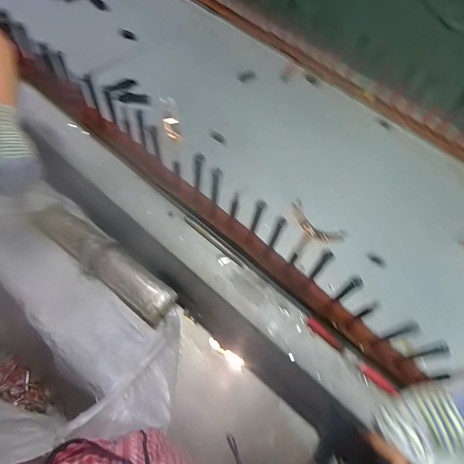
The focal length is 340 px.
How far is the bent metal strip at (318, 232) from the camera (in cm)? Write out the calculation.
Edge pixels: (291, 204), (343, 240)
Real size ≈ 10.4 cm
Size in the image = √((343 - 291)² + (240 - 204)²) = 63 px
Depth = focal length · real size / size in the image = 340 · 10.4 / 63 = 56.1 cm
